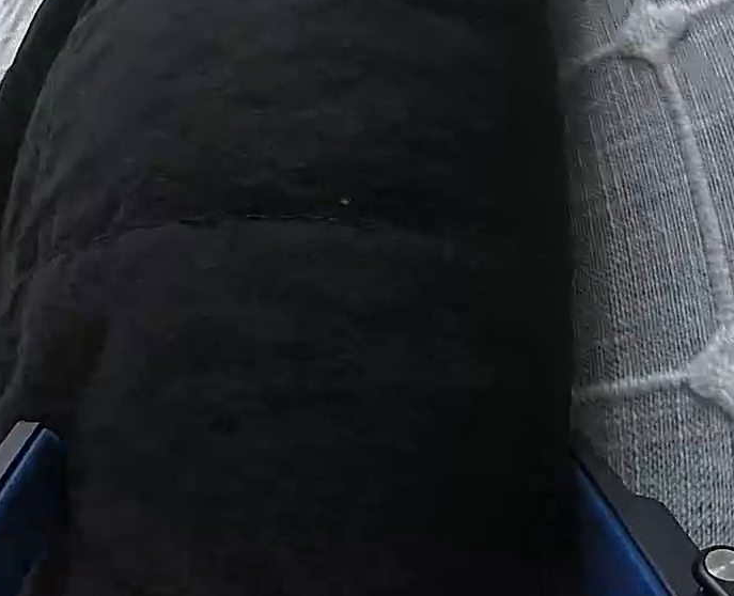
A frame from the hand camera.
* **depth at the spot at (480, 140) (centimetres):** 11.1
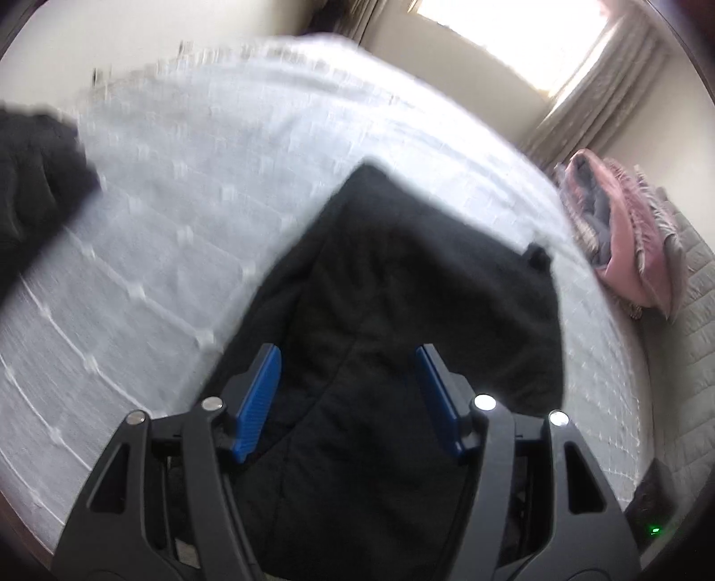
* **depth at the spot at (275, 277) (centimetres):** 21.1
